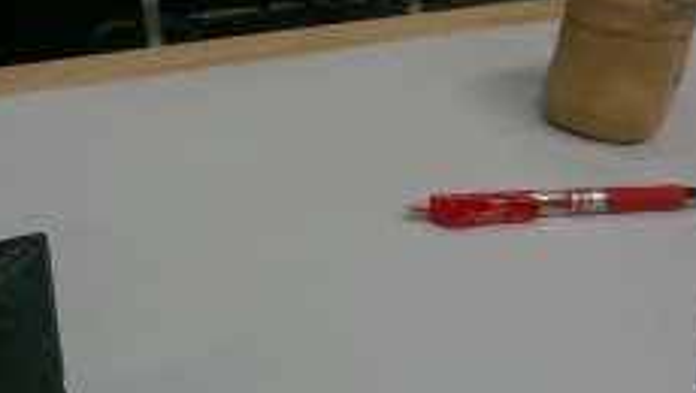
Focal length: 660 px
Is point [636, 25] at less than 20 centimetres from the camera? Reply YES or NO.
NO
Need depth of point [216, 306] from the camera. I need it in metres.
0.254 metres
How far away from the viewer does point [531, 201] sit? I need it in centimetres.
30.8 centimetres
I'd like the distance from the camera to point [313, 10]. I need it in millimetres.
2327 millimetres
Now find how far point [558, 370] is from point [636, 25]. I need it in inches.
7.8 inches
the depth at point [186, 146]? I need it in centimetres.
35.4 centimetres
